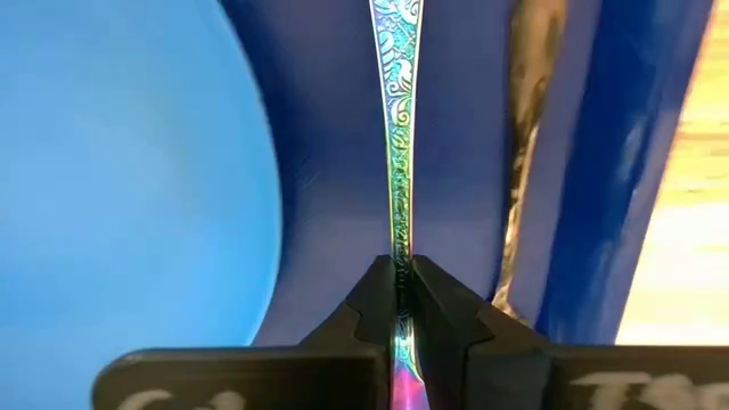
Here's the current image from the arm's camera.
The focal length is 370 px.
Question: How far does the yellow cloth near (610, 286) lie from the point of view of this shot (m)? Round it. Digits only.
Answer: not found

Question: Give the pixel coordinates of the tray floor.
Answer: (457, 171)

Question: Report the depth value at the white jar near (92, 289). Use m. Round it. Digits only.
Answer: not visible

